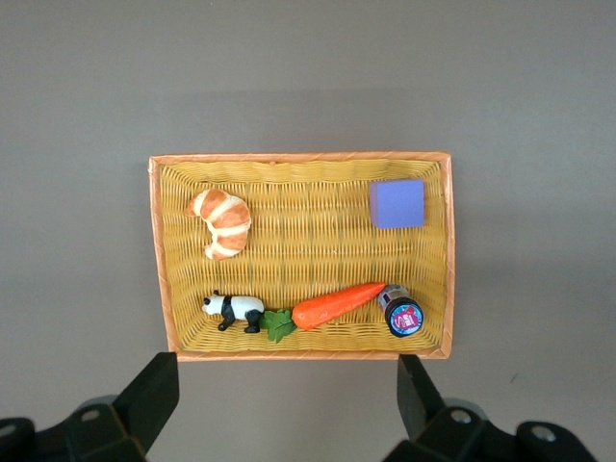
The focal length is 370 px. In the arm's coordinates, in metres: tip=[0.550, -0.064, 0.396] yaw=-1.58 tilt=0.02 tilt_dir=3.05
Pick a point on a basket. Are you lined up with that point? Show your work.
Basket: at (315, 244)
Where the gripper would land: (304, 249)
Offset right in the image ≈ 0.015 m
Offset up in the image ≈ 0.006 m
Image right, in the arm's axes = (cos(yaw), sin(yaw)) = (cos(-1.58), sin(-1.58)) = (-0.009, -1.000)
Image up, in the arm's axes = (-sin(yaw), cos(yaw)) = (1.000, -0.009)
Move = offset right × image right + offset up × image up = 0.015 × (-0.009, -1.000) + 0.006 × (1.000, -0.009) = (0.006, -0.015) m
Target = tip + move = (0.550, -0.064) + (0.006, -0.015) = (0.556, -0.079) m
Length of the move = √(0.006² + (-0.015)²) = 0.016 m
Lined up (within 0.02 m)? 0.016 < 0.02, so yes
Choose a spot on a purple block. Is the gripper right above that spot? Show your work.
Purple block: at (397, 201)
Where the gripper would land: (304, 249)
Offset right in the image ≈ 0.122 m
Offset up in the image ≈ 0.069 m
Image right, in the arm's axes = (cos(yaw), sin(yaw)) = (cos(-1.58), sin(-1.58)) = (-0.009, -1.000)
Image up, in the arm's axes = (-sin(yaw), cos(yaw)) = (1.000, -0.009)
Move = offset right × image right + offset up × image up = 0.122 × (-0.009, -1.000) + 0.069 × (1.000, -0.009) = (0.068, -0.123) m
Target = tip + move = (0.550, -0.064) + (0.068, -0.123) = (0.618, -0.187) m
Length of the move = √(0.068² + (-0.123)²) = 0.141 m
Lined up (within 0.02 m)? 0.141 ≥ 0.02, so no
